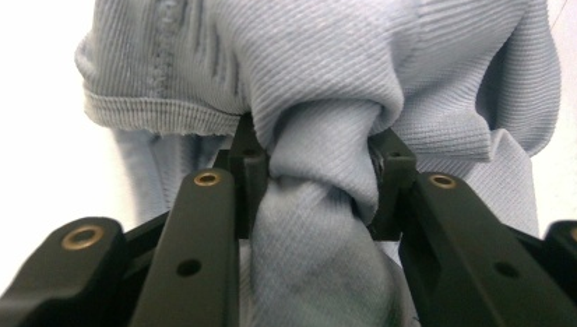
<question>distance camera the cloth at (320, 73)
Measure in cm.</question>
<answer>7.1 cm</answer>
<question>Tell me if the spot at pixel (9, 91) is nearer to the camera than 30 cm. Write 1 for yes and 0 for no.</question>
<answer>1</answer>
<question>The spot at pixel (273, 118) or the spot at pixel (201, 91), which one's closer?</question>
<answer>The spot at pixel (273, 118)</answer>
